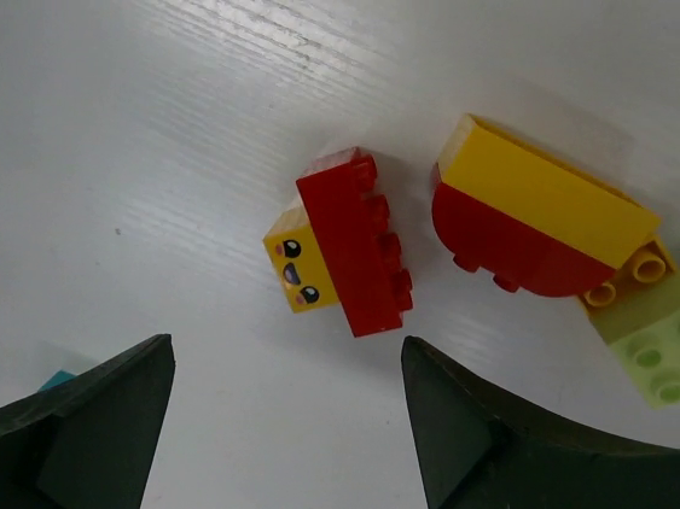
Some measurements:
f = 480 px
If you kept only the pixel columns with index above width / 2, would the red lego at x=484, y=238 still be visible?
yes
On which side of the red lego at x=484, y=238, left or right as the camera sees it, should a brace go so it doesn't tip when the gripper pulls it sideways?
left
